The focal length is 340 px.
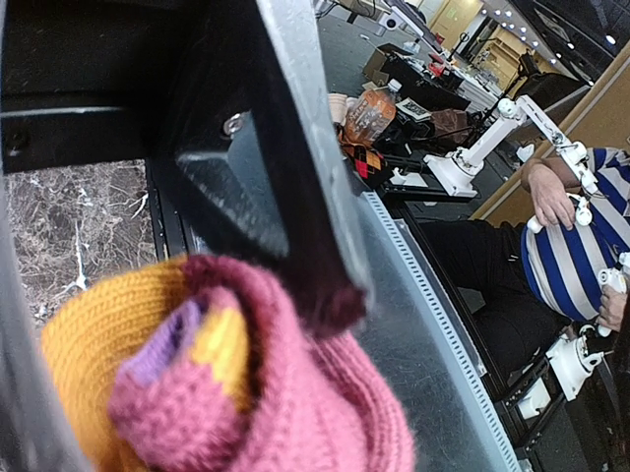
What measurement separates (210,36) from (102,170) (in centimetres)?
53.5

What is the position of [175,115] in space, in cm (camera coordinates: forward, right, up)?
(8.0, -3.4, 3.2)

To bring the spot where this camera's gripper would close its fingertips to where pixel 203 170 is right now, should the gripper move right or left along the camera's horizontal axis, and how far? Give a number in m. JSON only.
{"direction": "left", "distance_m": 0.029}

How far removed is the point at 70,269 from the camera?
1.221 ft

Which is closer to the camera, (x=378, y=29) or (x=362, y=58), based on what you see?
(x=378, y=29)

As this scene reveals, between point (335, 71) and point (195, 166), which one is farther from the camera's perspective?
point (335, 71)

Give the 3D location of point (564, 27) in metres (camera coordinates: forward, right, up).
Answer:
(4.104, 4.756, 3.881)

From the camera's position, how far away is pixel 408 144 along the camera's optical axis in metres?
2.936

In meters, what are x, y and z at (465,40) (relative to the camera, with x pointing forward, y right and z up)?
(5.169, 2.994, 3.718)

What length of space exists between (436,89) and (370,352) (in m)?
3.316

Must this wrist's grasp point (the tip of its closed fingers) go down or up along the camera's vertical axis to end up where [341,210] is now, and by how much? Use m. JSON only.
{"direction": "up", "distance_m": 0.058}

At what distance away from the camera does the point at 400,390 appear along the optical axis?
47.2 cm

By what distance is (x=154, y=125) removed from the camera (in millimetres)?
87

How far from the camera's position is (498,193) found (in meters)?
2.128

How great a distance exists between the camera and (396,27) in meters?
0.694

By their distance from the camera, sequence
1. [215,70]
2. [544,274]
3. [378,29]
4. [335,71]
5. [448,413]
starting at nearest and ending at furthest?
[215,70] < [448,413] < [378,29] < [544,274] < [335,71]

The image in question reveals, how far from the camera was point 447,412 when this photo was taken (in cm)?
48.0

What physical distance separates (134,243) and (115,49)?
0.432 meters

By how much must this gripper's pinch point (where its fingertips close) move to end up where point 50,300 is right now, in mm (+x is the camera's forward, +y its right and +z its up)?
(244, -325, -26)

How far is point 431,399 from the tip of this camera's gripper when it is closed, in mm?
492

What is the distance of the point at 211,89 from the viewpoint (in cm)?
7.1

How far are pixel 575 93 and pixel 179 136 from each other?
2669mm

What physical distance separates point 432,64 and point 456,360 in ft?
12.572

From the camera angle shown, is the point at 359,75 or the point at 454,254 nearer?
the point at 454,254

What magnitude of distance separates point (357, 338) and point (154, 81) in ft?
1.583

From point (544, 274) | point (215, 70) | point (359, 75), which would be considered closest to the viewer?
point (215, 70)

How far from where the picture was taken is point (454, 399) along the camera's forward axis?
1.649 feet
